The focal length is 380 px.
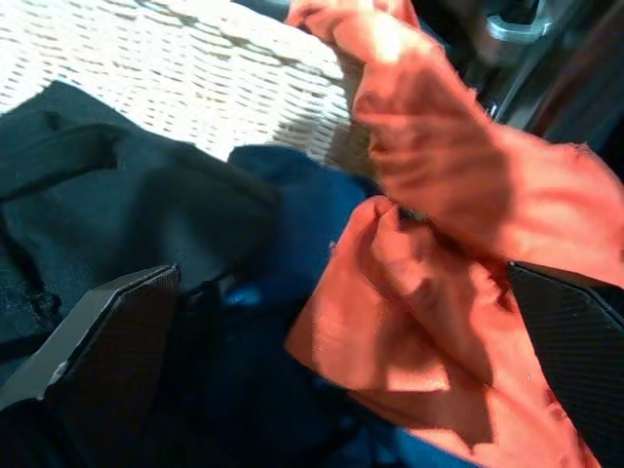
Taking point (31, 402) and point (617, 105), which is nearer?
point (31, 402)

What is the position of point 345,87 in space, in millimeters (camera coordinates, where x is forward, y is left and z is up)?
(169, -16, 65)

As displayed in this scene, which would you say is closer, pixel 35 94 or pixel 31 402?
pixel 31 402

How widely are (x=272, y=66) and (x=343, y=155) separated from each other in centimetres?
5.4

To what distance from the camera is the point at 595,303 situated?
0.070 metres

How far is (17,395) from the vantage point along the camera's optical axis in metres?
0.057

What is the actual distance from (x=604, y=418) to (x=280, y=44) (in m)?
0.153

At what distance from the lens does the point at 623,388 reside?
67 millimetres

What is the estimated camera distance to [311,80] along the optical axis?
0.168m

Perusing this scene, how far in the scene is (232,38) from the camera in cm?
15.4

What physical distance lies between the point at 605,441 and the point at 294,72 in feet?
0.517

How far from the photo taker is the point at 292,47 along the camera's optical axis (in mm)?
154

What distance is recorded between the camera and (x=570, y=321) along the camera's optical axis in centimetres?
7.5

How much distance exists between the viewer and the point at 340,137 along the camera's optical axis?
186mm

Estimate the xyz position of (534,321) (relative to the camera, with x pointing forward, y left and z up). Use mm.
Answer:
(88, -52, -20)

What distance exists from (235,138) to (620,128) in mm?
150

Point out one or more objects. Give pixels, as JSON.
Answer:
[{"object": "coral-red cloth", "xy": [448, 215]}, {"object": "navy cloth", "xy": [293, 215]}]

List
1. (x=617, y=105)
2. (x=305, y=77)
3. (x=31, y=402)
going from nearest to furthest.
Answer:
(x=31, y=402)
(x=617, y=105)
(x=305, y=77)
